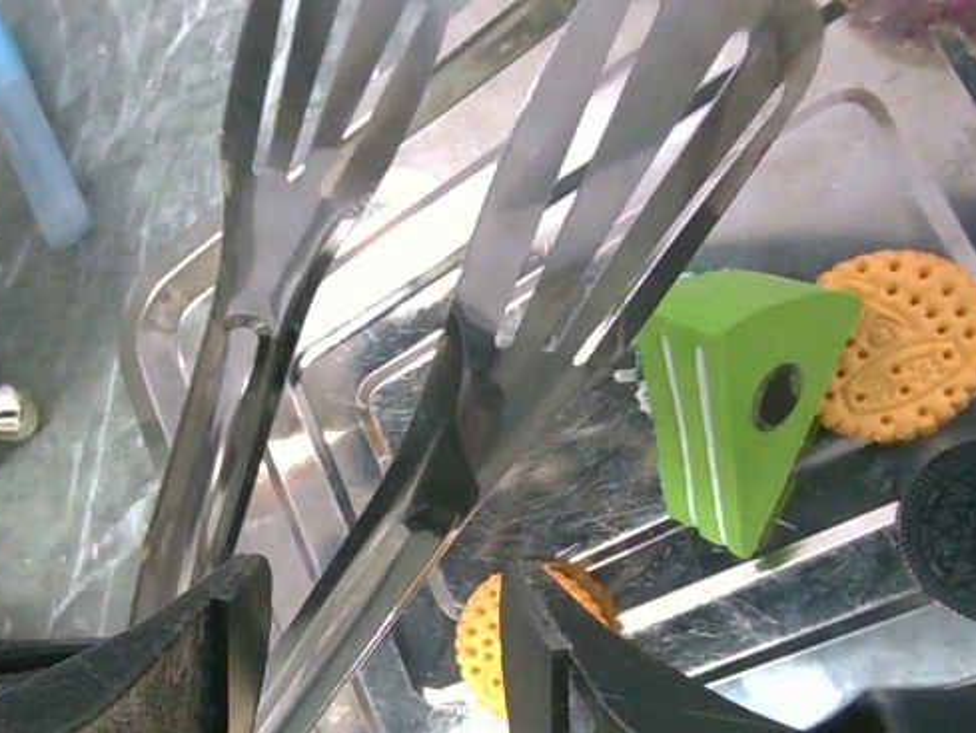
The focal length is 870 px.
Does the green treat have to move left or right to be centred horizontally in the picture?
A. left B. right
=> A
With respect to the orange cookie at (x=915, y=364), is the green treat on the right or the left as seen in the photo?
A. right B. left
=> B
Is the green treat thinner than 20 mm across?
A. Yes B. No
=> B
